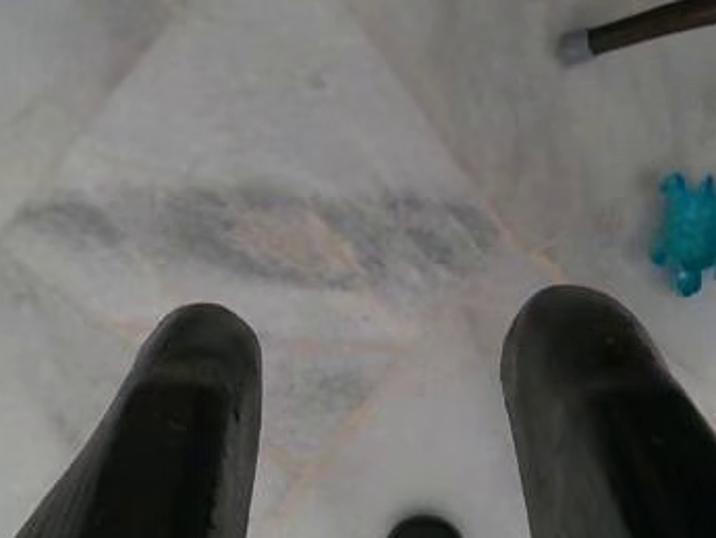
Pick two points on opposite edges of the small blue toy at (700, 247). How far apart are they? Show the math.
True span: about 8.6 cm
Edges: (695, 291), (710, 177)
Span in the image = sqrt((710 - 695)^2 + (291 - 177)^2) = 115 px
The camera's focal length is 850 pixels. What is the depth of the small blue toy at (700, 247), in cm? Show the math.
Distance = focal length * true span / span in the image = 850 * 8.6 / 115 = 63.6 cm
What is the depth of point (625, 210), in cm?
64.9
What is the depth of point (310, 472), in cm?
65.1
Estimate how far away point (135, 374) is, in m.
0.086
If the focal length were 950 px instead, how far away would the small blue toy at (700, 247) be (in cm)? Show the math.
Distance = focal length * true span / span in the image = 950 * 8.6 / 115 = 71.0 cm
